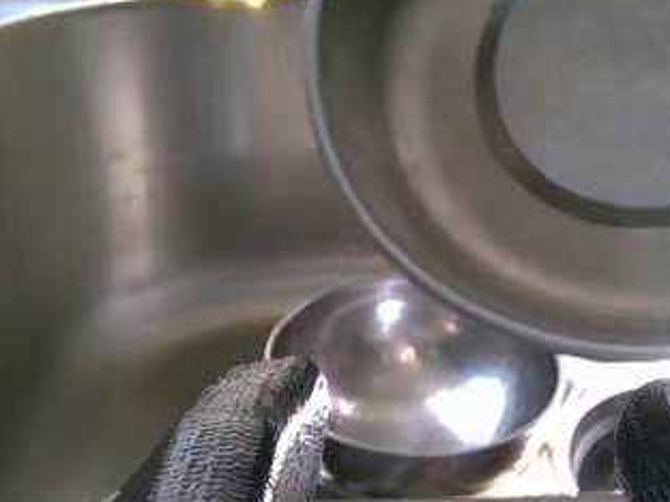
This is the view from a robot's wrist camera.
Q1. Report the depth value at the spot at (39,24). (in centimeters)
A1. 46.7 cm.

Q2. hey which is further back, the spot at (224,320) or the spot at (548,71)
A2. The spot at (224,320).

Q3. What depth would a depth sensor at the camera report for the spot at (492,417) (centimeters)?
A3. 44.3 cm.

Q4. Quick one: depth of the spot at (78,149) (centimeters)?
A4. 48.4 cm.

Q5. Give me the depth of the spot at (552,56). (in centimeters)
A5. 23.1 cm.

